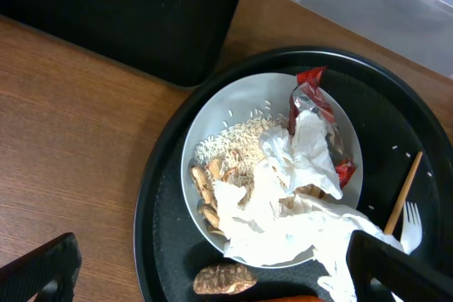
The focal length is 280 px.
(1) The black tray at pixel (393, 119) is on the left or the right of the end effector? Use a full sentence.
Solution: From the hand's current position, the black tray at pixel (393, 119) is to the right.
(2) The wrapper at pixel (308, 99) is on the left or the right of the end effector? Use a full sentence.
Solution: From the hand's current position, the wrapper at pixel (308, 99) is to the right.
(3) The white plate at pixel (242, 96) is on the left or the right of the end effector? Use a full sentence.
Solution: From the hand's current position, the white plate at pixel (242, 96) is to the right.
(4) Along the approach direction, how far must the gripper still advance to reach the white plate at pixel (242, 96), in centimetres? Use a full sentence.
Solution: The forward distance from the fingertips along the gripper's axis to the white plate at pixel (242, 96) is 19.5 centimetres.
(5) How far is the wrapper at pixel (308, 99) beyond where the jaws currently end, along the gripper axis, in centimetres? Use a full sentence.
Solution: Along the gripper's pointing direction, the wrapper at pixel (308, 99) lies ahead of the fingertips by 17.8 centimetres.
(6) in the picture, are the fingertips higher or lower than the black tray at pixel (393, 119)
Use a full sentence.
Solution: The fingertips are lower in the picture.
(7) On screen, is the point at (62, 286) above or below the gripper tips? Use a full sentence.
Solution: In the camera image, the point at (62, 286) is below the gripper tips.
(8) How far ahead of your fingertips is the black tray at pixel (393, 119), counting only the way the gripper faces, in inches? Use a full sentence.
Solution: Looking down the gripper's axis, the fingertips are behind the black tray at pixel (393, 119) by 9.1 inches.
